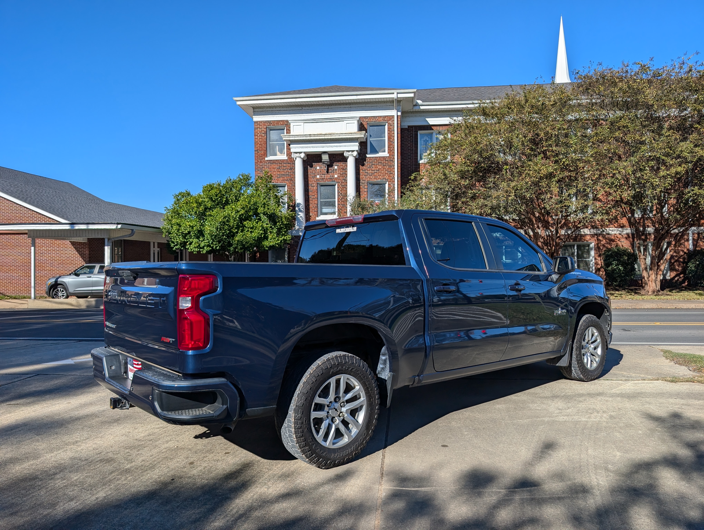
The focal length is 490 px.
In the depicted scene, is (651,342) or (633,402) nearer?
(633,402)

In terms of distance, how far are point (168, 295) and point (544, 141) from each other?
59.6ft

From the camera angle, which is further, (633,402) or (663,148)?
(663,148)

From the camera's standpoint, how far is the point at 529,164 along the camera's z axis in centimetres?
1800

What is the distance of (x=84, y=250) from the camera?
2517cm

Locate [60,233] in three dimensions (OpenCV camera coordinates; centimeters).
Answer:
(-1344, -144, 2266)

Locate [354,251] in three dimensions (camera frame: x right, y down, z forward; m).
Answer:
(0.03, -0.13, 4.64)

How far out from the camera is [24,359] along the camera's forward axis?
299 inches

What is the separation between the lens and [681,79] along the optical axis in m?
18.4

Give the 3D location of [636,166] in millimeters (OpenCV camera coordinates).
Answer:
(10119, -3504, 17484)

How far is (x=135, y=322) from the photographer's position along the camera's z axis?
3.49m

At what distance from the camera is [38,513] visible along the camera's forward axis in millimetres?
2871

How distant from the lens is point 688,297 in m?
20.2

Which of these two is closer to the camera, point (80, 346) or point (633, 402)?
point (633, 402)

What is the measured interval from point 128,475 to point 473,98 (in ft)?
89.7

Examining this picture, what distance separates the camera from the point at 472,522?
2746mm

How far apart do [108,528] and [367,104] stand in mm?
25240

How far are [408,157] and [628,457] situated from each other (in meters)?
24.5

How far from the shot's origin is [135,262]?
149 inches

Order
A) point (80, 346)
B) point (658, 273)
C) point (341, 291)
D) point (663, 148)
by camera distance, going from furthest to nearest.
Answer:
point (658, 273)
point (663, 148)
point (80, 346)
point (341, 291)

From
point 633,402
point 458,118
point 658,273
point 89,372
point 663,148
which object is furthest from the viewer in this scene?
point 458,118

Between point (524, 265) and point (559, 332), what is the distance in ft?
2.84

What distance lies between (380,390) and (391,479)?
769 millimetres
